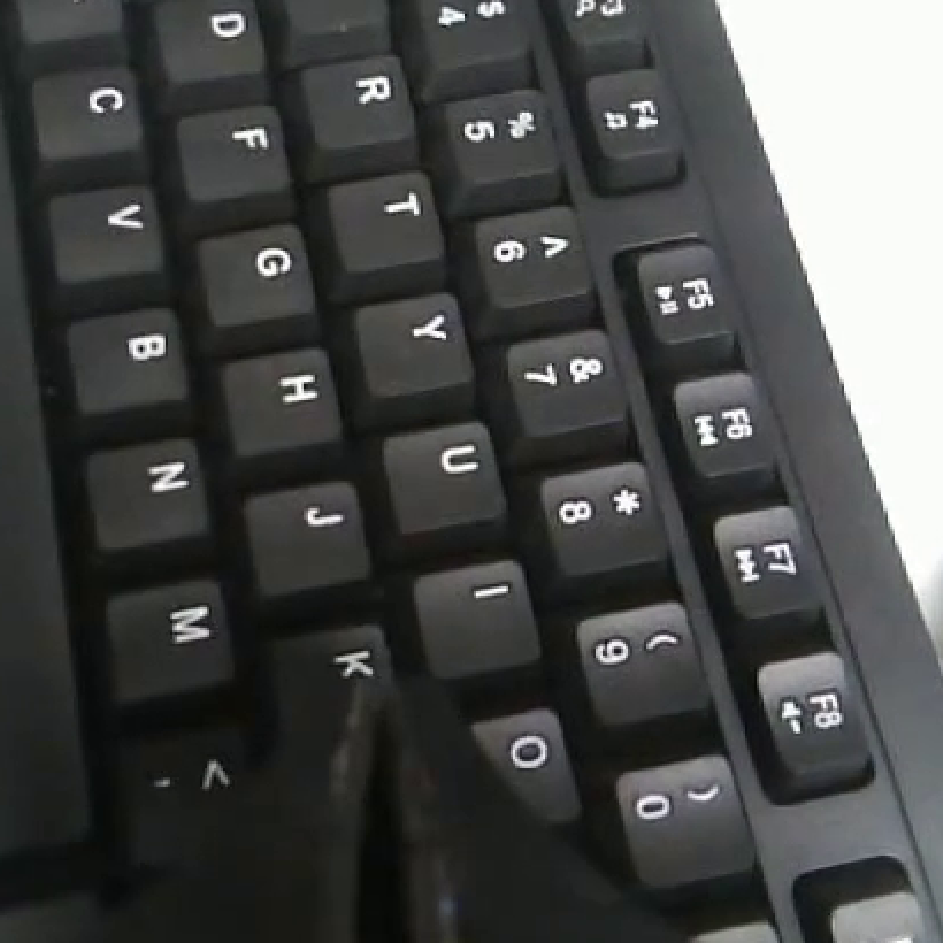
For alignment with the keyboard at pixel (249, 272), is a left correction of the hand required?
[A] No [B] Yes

[B] Yes

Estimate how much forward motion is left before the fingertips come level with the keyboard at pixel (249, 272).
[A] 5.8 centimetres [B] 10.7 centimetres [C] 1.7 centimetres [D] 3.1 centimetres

[A] 5.8 centimetres

